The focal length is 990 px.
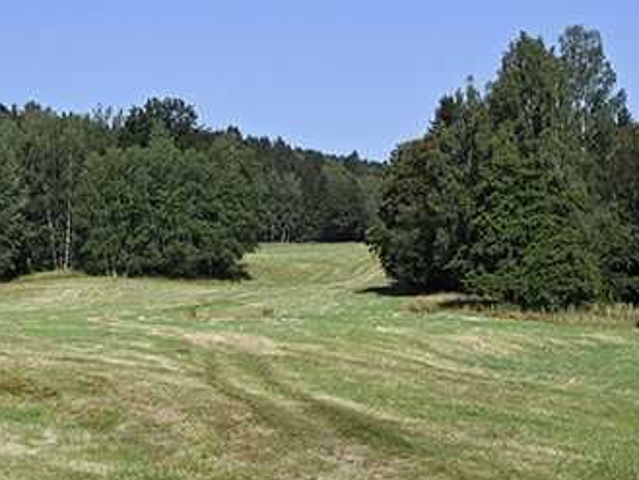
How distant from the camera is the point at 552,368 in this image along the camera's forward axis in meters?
49.8

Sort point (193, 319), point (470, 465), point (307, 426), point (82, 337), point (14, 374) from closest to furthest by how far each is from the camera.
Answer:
point (470, 465)
point (307, 426)
point (14, 374)
point (82, 337)
point (193, 319)

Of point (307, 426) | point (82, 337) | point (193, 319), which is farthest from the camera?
point (193, 319)

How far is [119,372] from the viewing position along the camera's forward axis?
38.6 meters

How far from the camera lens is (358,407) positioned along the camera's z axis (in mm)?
34236

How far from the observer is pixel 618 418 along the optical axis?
34041 mm

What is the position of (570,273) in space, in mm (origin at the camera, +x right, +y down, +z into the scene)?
(19703, 2645, 79246)

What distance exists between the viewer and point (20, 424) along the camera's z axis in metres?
30.5

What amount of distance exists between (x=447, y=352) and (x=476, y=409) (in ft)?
63.3

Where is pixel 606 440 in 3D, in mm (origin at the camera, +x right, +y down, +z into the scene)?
(8450, 5910, 29542)

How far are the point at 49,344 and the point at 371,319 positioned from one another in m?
31.9

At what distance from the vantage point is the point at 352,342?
5330 centimetres

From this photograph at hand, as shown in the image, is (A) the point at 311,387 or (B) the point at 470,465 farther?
(A) the point at 311,387

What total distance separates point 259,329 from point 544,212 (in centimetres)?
3112

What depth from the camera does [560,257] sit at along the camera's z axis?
78.7 m

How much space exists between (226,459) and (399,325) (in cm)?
4050

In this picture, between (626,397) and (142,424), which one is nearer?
(142,424)

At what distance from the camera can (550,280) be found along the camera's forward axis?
78.8 metres

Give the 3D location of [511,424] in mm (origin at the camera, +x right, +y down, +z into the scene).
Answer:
(6151, 5934, 32017)

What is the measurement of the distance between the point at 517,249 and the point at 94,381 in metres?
50.7

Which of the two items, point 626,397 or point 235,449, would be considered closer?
point 235,449

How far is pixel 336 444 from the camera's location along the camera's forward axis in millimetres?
27822

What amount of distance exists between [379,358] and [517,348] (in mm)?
13745
